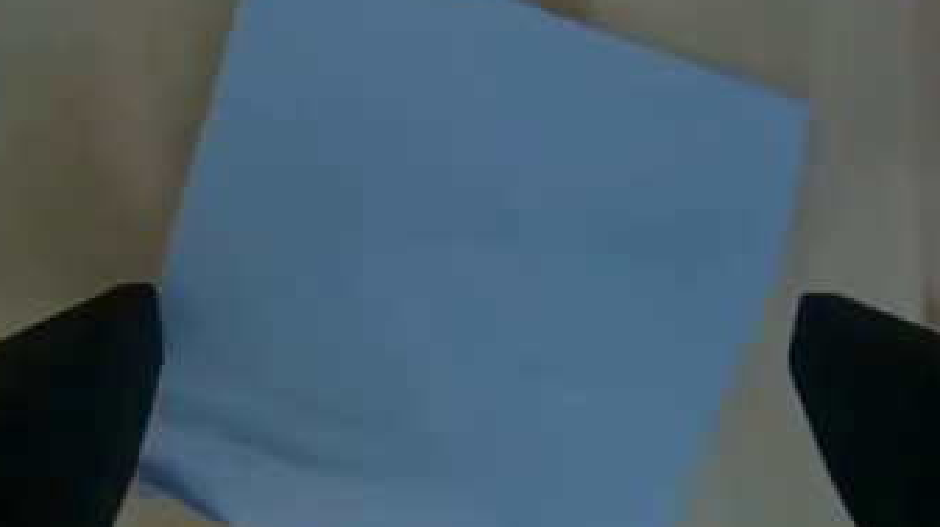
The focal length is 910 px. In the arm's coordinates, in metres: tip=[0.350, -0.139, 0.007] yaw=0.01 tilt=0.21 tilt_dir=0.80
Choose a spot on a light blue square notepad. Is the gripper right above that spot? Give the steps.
Light blue square notepad: pixel (470, 358)
Where the gripper would land: (474, 307)
Error right in the image ≈ -0.001 m
Error up in the image ≈ -0.007 m
Image right, in the arm's axes = (cos(yaw), sin(yaw)) = (cos(0.01), sin(0.01)) = (1.000, 0.010)
Image up, in the arm's axes = (-sin(yaw), cos(yaw)) = (-0.010, 1.000)
Move = error right × image right + error up × image up = -0.001 × (1.000, 0.010) + (-0.007) × (-0.010, 1.000) = (-0.001, -0.007) m
New position = tip + move = (0.350, -0.139) + (-0.001, -0.007) = (0.349, -0.146) m
Length of the move = √((-0.001)² + (-0.007)²) = 0.007 m
Lined up (within 0.02 m)? 0.007 < 0.02, so yes
